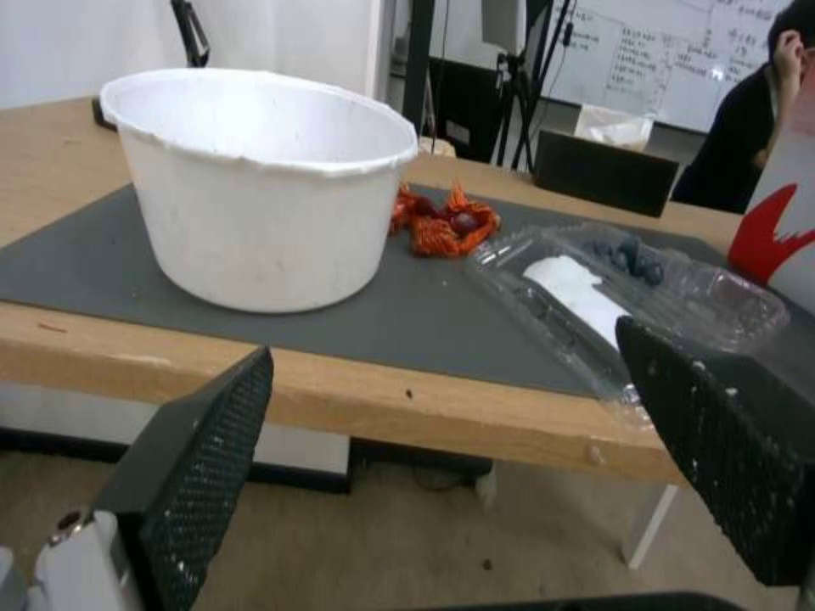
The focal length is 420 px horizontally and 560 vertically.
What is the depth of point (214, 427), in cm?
8.5
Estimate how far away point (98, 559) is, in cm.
5.8
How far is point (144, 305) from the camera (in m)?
0.276
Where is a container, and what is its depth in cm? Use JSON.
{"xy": [264, 172], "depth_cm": 23.5}
